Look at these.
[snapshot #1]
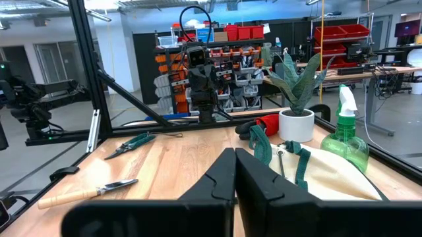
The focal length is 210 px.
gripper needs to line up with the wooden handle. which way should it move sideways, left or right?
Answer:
left
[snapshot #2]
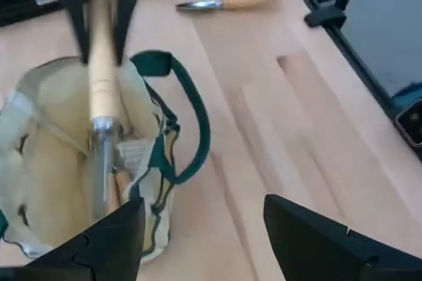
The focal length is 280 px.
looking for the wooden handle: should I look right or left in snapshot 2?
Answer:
left
